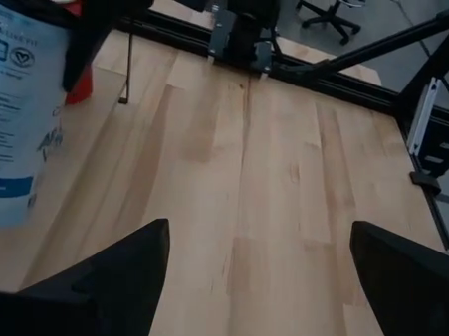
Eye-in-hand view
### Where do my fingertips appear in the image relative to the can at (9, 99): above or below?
Below

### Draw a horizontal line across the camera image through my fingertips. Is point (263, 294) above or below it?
Below

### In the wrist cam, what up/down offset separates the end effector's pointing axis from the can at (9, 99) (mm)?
37 millimeters up

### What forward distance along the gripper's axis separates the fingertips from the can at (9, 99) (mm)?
95 millimeters

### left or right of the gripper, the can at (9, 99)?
Left

